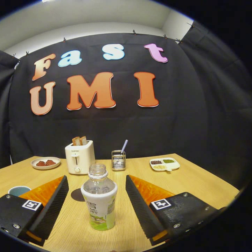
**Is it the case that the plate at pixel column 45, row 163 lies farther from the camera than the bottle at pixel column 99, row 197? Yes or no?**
yes

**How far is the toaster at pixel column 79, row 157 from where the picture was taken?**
I'd say 46.4 cm.

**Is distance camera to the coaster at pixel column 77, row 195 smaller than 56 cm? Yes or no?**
yes

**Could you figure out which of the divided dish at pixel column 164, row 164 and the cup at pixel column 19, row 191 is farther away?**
The more distant is the divided dish.

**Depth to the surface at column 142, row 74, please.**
Close to 74.5 cm.

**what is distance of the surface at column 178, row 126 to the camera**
About 75.7 cm from the camera.

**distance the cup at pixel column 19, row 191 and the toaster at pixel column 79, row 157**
I get 32.1 cm.

